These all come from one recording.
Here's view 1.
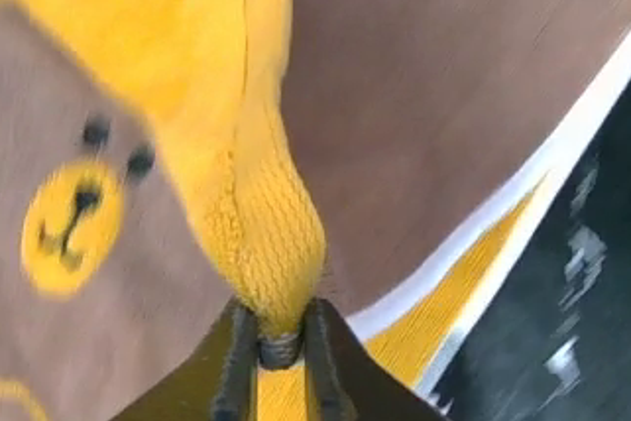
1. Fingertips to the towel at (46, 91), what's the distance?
151 mm
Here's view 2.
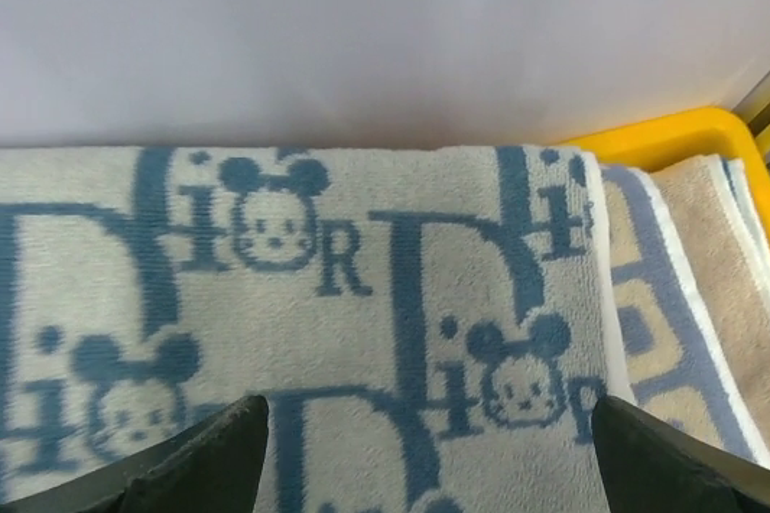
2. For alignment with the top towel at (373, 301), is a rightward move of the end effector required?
no
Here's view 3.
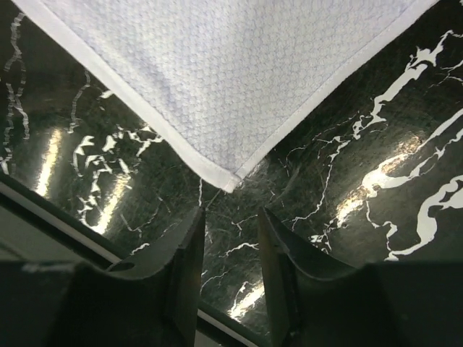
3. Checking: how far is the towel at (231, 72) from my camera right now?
166 mm
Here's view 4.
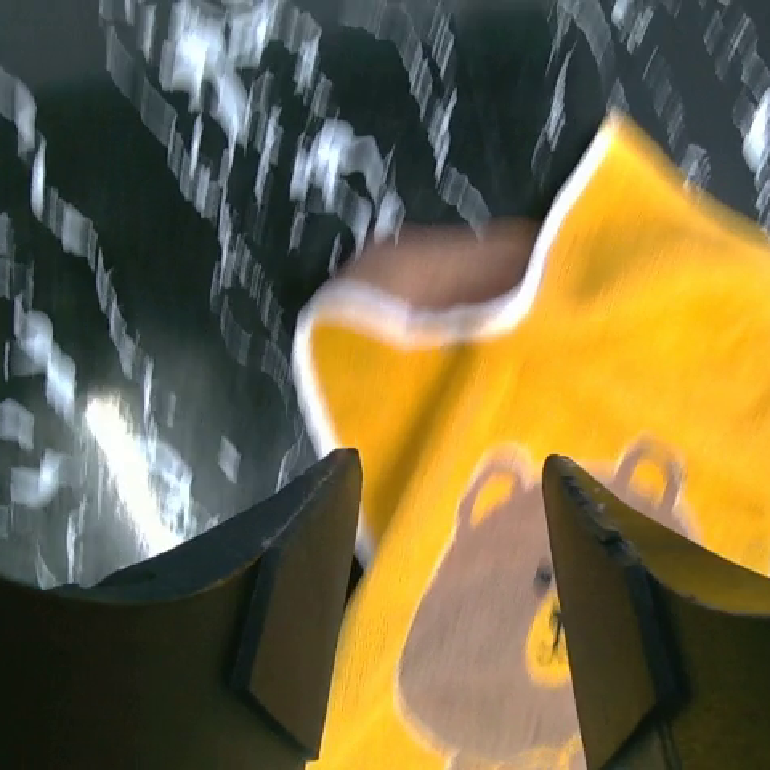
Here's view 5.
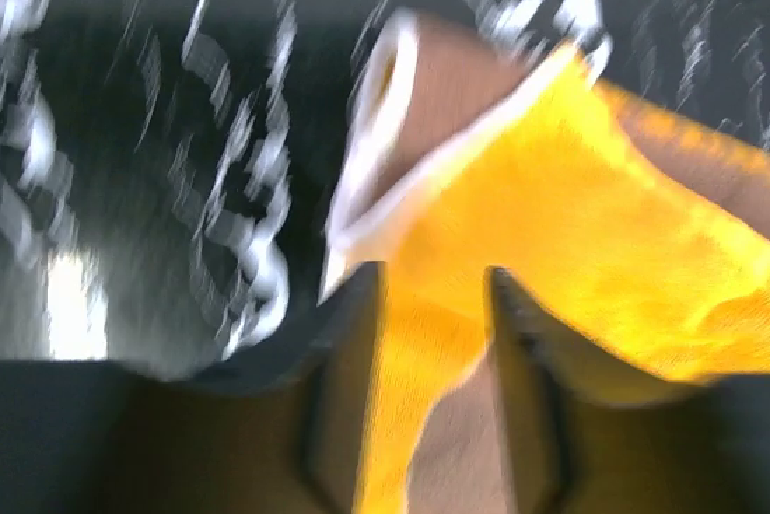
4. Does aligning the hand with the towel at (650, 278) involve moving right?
yes
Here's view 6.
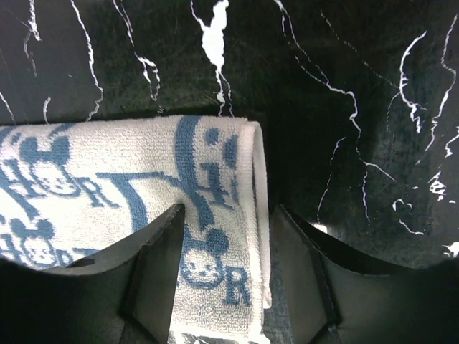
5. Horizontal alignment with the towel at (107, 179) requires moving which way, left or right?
left
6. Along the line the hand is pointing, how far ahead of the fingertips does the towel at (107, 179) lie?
11 mm
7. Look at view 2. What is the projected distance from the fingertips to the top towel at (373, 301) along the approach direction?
48 mm
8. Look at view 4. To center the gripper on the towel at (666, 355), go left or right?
right
